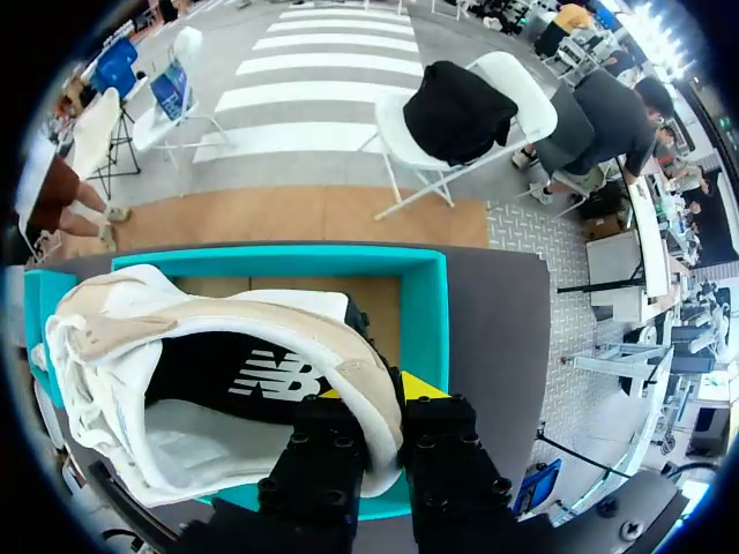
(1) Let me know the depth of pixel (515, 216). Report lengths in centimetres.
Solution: 134.9 cm
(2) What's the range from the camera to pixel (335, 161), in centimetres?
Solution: 113.2 cm
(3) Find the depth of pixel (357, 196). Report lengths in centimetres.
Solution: 114.5 cm
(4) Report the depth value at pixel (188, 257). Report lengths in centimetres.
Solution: 16.6 cm
